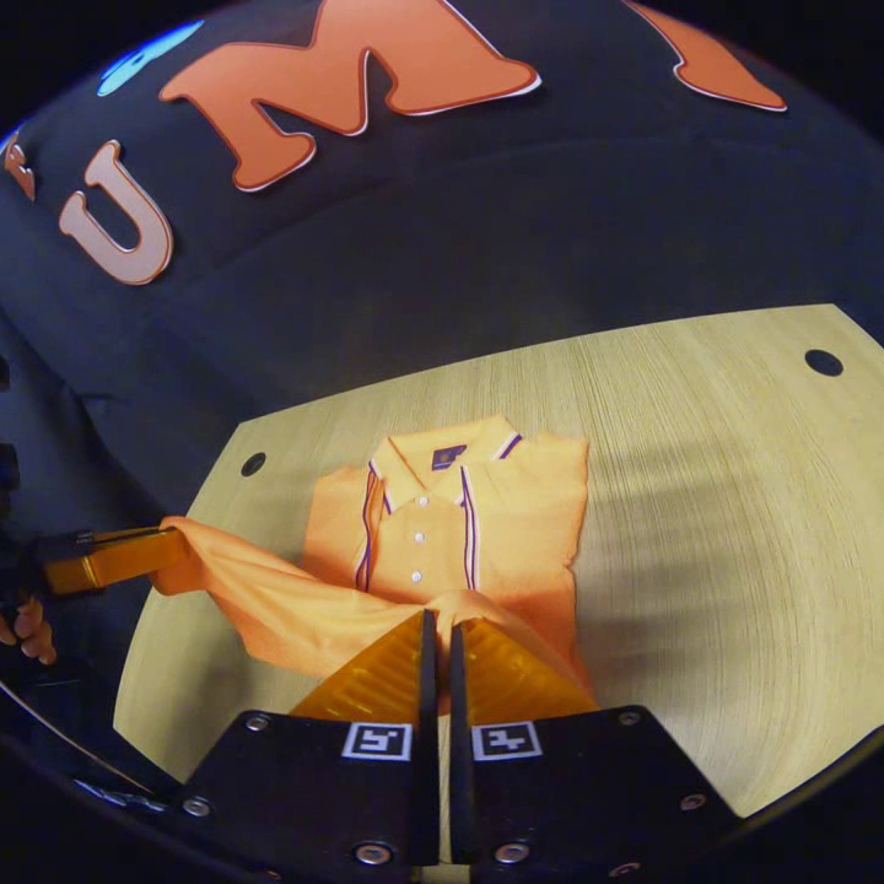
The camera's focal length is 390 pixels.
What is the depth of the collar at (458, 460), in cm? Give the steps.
True size ≈ 14.7 cm
Edge pixels: (379, 476), (509, 451)
Size in pixels = √((509 − 379)² + (476 − 451)²) = 132 px
Distance from the camera = focal length × true size / size in pixels = 390 × 14.7 / 132 = 43.4 cm
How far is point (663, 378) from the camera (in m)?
0.38
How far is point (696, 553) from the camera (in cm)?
23.8
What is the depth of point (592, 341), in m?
0.47
